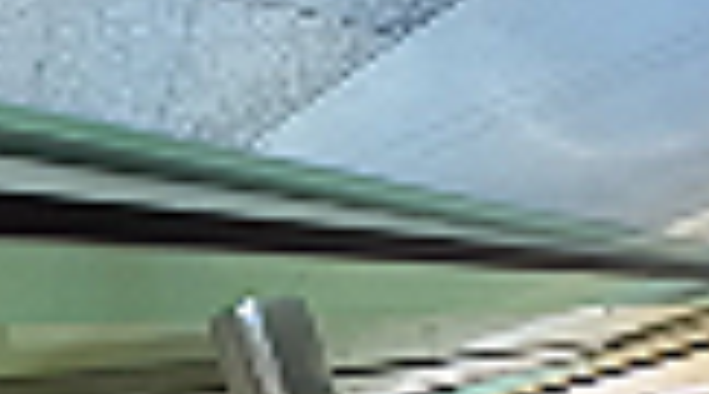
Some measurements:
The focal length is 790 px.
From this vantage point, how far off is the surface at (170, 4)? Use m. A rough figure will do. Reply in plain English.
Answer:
Its depth is about 1.3 m.
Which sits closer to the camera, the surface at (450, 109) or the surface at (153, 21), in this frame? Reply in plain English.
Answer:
Pretty sure it's the surface at (450, 109).
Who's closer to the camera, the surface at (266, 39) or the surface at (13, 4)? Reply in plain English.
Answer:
I'd say the surface at (266, 39).
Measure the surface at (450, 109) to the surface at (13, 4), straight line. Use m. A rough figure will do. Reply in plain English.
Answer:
About 0.9 m, straight-line.
